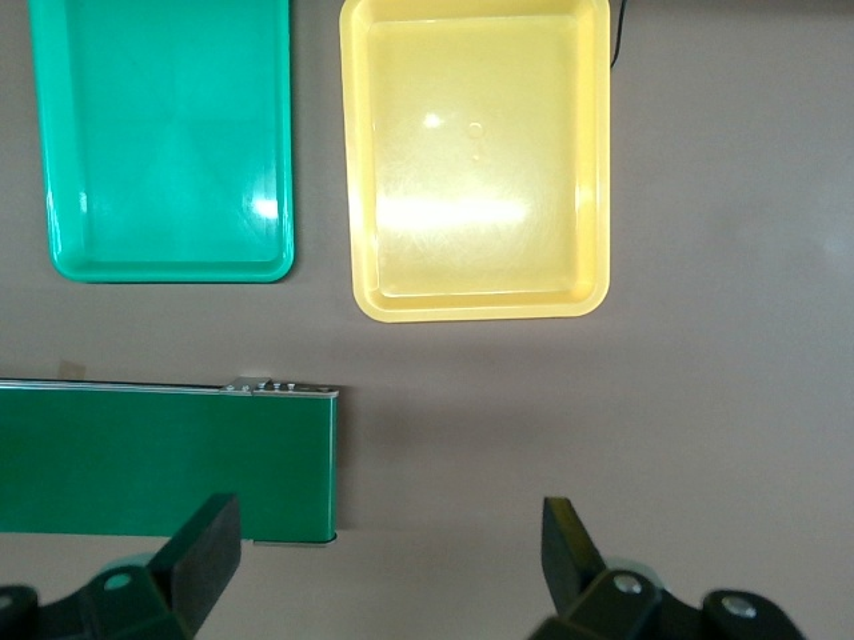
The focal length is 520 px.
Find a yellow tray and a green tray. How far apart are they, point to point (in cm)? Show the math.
Yellow tray: at (475, 99), depth ≈ 53.5 cm
Green tray: at (164, 94), depth ≈ 53.4 cm
Difference in the image plane ≈ 32.4 cm
Depth difference = 53.5 - 53.4 = 0.1 cm
Distance = sqrt(difference in the image plane^2 + depth difference^2) = sqrt(32.4^2 + 0.1^2) = 32.4 cm
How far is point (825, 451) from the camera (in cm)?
57.9
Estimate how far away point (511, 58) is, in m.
0.531
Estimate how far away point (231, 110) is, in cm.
53.6
